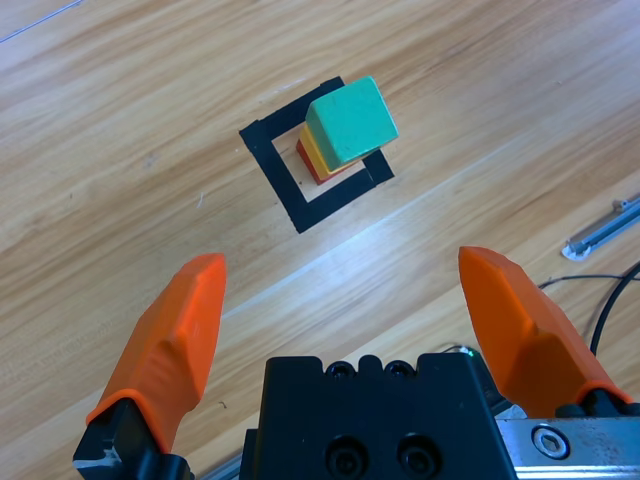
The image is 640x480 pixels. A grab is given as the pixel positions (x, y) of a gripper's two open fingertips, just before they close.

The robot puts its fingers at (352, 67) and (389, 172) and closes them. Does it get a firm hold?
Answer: Yes

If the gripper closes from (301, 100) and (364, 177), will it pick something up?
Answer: Yes

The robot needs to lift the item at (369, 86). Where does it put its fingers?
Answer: [[294, 152], [390, 103]]

